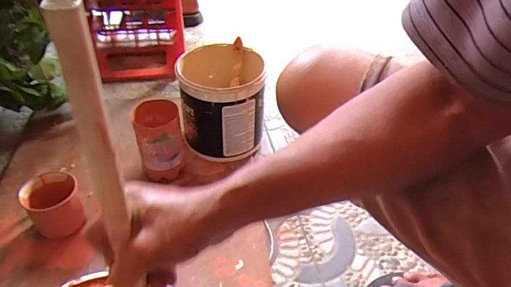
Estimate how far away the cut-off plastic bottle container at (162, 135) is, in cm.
78.7
